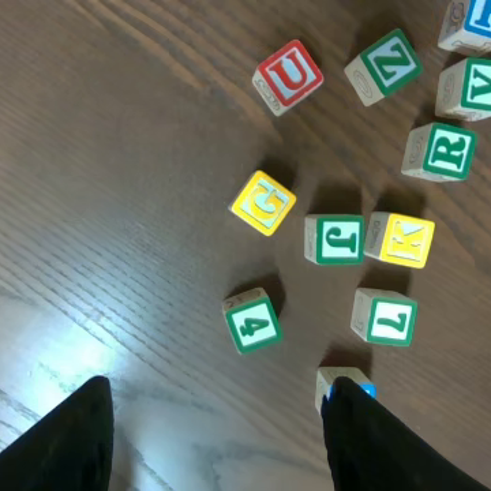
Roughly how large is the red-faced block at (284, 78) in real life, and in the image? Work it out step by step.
Actual size ≈ 3.6 cm
Edge pixels: (260, 95), (313, 60)
Size in the image = √((313 − 260)² + (95 − 60)²) = 64 px
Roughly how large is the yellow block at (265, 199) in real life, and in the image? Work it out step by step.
Actual size ≈ 2.9 cm
Edge pixels: (249, 223), (278, 182)
Size in the image = √((278 − 249)² + (223 − 182)²) = 50 px
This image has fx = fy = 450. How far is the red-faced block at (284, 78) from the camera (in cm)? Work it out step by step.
Depth = focal length × actual size / size in the image = 450 × 3.6 / 64 = 25.3 cm
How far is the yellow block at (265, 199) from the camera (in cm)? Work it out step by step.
Depth = focal length × actual size / size in the image = 450 × 2.9 / 50 = 26.1 cm
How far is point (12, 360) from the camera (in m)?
0.304
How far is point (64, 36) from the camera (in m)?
0.282
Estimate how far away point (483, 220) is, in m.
0.304
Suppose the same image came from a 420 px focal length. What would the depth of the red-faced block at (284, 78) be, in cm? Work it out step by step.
Depth = focal length × actual size / size in the image = 420 × 3.6 / 64 = 23.6 cm
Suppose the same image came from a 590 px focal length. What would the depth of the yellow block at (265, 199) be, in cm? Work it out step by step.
Depth = focal length × actual size / size in the image = 590 × 2.9 / 50 = 34.2 cm
